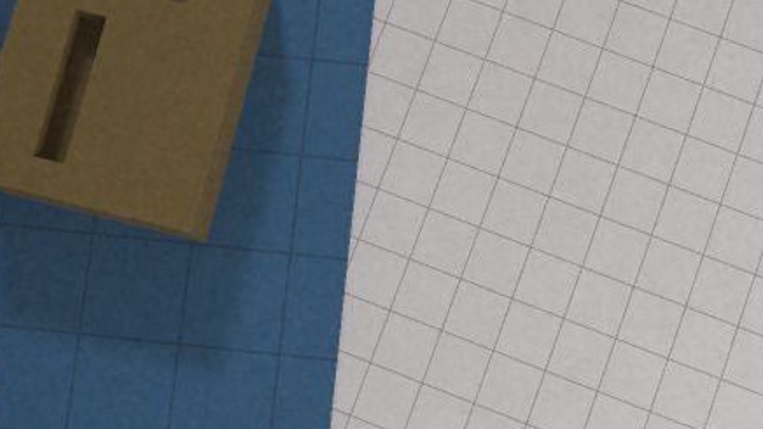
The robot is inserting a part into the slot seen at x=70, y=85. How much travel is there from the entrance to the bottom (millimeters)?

16 mm.

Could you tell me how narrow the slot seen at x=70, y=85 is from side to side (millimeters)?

14 mm.

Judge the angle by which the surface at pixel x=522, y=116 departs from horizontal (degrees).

0 deg.

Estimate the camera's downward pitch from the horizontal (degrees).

85 deg.

